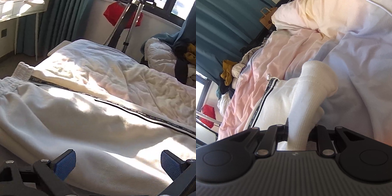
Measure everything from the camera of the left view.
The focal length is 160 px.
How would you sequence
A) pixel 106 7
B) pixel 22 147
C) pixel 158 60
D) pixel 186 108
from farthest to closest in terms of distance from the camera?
pixel 106 7 → pixel 158 60 → pixel 186 108 → pixel 22 147

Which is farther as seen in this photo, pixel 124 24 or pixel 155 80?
pixel 124 24

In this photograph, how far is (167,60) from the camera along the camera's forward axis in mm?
1204

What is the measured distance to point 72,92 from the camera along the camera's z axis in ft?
1.169

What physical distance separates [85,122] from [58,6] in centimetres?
170.9

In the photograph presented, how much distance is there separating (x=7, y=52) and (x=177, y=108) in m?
1.956

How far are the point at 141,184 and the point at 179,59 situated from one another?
1.274 m

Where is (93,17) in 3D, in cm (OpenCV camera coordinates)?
(-6.8, -89.8, 164.9)

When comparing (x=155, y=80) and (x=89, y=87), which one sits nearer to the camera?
(x=89, y=87)

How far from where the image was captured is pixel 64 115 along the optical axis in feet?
0.983

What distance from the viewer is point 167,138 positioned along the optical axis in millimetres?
379

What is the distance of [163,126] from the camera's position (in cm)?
39.6

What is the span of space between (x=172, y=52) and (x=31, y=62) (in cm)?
155.8

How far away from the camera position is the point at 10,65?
5.485ft

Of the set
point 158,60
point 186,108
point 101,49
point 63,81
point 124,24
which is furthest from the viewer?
point 158,60

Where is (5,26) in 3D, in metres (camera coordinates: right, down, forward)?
(-1.062, -0.820, 1.472)

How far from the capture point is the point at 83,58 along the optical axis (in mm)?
597

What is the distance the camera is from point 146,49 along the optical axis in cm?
134.4

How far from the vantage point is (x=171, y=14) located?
1.521 meters

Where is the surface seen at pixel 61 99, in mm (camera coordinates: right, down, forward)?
(-71, 3, 309)

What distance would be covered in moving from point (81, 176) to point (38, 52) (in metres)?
1.927

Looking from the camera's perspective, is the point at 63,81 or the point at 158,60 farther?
the point at 158,60

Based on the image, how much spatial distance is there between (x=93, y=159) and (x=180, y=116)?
1.385 ft
